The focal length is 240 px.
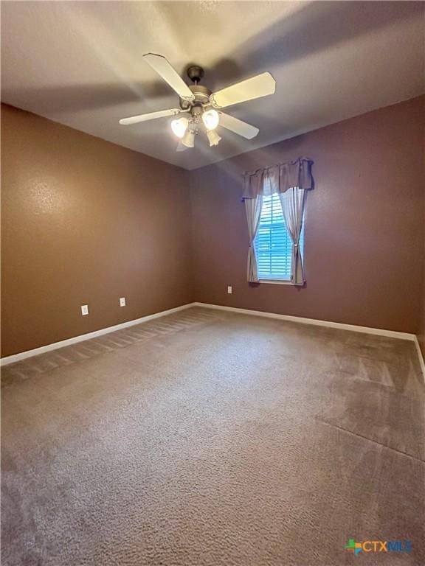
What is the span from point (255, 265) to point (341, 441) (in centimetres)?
270

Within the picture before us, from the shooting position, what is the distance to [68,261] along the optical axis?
9.61 feet

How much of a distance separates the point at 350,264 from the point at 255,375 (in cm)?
195

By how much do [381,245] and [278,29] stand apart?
2299 millimetres

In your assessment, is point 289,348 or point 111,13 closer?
point 111,13

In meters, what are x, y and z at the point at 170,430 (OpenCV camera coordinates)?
(-0.26, 0.91, 1.47)

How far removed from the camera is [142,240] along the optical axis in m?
3.72

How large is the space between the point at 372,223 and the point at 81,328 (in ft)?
12.6

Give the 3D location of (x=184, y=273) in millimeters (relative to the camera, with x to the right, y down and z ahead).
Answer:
(-536, -174, 4465)

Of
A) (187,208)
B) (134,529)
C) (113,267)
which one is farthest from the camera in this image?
(187,208)

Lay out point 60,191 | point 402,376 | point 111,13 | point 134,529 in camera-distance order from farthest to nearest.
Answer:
point 60,191 → point 402,376 → point 111,13 → point 134,529

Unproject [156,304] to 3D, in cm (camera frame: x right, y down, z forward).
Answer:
(-94, 37, 400)

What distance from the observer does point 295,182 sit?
10.4ft

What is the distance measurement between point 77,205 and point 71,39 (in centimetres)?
165

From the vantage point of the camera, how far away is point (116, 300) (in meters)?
3.43

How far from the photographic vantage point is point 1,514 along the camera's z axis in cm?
101

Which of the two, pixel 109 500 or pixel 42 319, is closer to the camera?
pixel 109 500

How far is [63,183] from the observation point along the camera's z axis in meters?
2.82

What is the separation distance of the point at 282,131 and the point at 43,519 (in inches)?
155

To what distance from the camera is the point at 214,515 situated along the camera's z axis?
3.24 ft

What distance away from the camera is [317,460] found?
1223 mm

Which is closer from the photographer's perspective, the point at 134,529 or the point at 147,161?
the point at 134,529

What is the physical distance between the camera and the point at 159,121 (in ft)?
8.82
